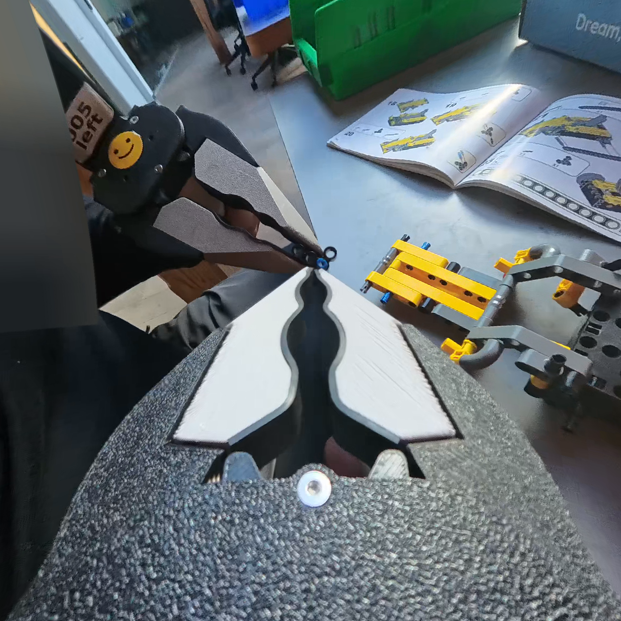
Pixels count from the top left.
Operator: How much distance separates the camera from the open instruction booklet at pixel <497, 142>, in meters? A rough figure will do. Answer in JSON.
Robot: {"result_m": 0.25}
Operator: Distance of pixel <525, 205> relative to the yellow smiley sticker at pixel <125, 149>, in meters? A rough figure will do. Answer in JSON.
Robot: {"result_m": 0.28}
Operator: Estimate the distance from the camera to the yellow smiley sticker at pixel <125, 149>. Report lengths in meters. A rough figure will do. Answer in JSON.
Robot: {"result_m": 0.19}
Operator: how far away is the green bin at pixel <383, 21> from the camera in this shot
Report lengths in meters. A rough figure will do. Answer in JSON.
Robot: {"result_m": 0.35}
